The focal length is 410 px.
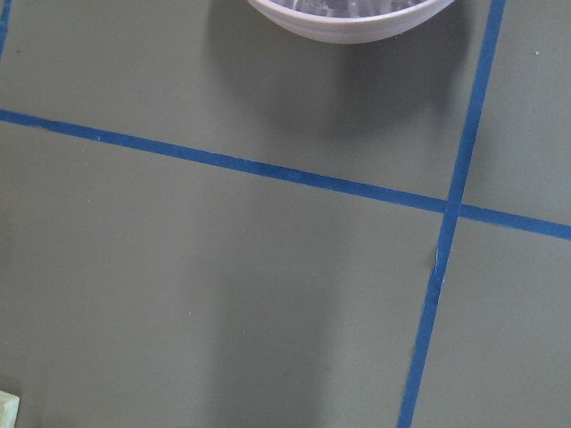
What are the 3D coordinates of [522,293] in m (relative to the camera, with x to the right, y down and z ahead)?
(0.172, 0.059, 0.300)

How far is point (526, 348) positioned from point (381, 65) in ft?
0.772

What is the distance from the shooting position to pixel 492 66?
30.7 cm

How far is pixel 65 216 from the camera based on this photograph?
0.346 m

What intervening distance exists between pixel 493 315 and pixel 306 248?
0.477ft

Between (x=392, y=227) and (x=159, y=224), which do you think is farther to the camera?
(x=159, y=224)

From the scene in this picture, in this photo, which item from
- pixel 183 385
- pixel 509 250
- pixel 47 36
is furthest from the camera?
pixel 47 36

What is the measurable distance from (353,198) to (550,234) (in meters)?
0.144

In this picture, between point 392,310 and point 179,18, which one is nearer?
point 392,310

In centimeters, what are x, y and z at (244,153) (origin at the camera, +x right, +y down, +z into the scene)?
(-3.4, -4.7, 32.9)

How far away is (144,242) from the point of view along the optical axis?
13.27 inches

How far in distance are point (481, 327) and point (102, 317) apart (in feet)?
0.974

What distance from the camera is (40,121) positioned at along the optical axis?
1.155 feet

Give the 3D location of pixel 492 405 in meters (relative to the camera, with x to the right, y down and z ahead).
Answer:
(0.150, 0.141, 0.300)

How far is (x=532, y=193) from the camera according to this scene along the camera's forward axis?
30.1 cm

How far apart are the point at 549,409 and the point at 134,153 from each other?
37.1 cm

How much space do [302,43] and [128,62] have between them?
0.480ft

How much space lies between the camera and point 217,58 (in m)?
0.334

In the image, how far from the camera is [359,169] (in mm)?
317

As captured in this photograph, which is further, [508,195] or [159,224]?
[159,224]

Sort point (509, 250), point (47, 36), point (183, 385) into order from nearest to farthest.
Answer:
point (509, 250), point (183, 385), point (47, 36)

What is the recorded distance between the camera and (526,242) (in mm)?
300

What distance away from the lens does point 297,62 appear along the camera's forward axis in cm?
32.5
